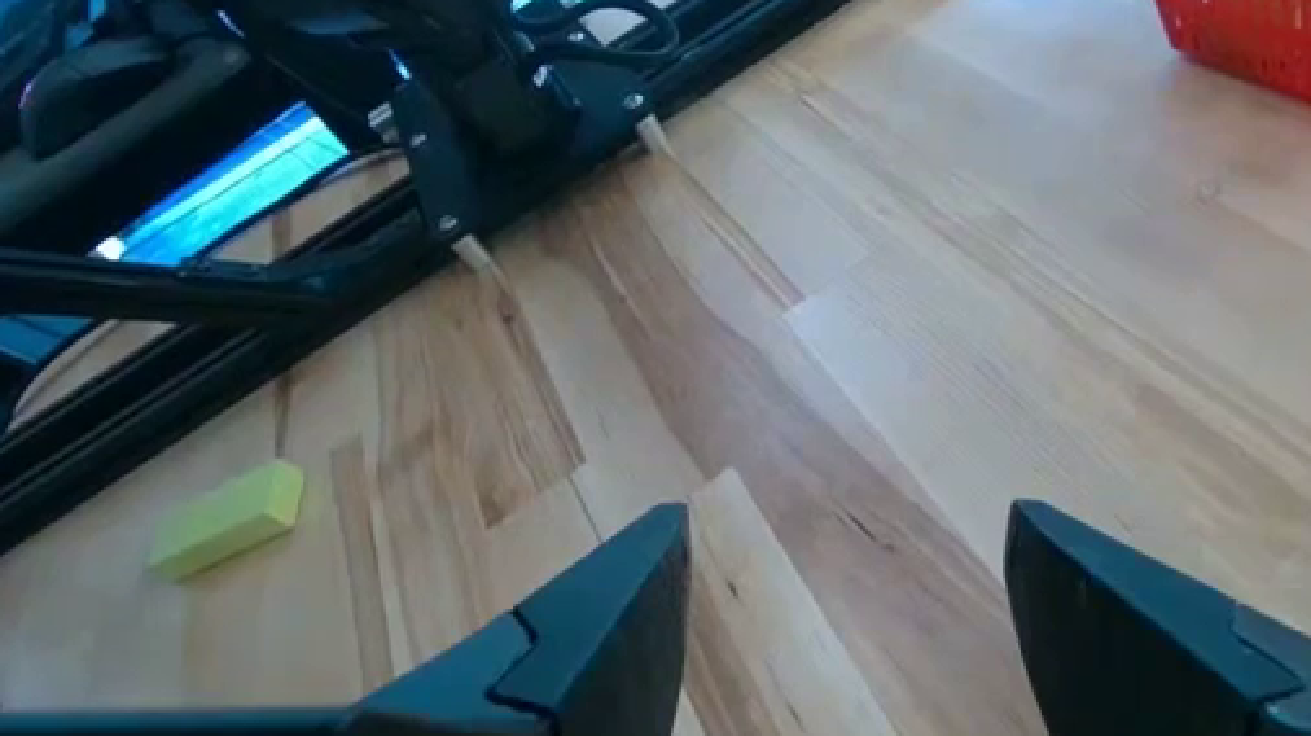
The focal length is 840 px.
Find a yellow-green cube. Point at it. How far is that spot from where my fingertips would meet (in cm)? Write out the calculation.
Where the fingertips would meet: pixel (859, 537), depth ≈ 10.9 cm
Yellow-green cube: pixel (239, 517), depth ≈ 33.6 cm
Forward = object depth - fingertip depth = 33.6 - 10.9 = 22.7 cm
Right of the fingertips ≈ -22.8 cm
Down from the fingertips ≈ 3.1 cm
Total distance = √(forward² + right² + down²) = √(22.7² + (-22.8)² + 3.1²) = 32.3 cm
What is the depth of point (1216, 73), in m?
0.305
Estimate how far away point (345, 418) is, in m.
0.373
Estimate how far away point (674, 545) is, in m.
0.092
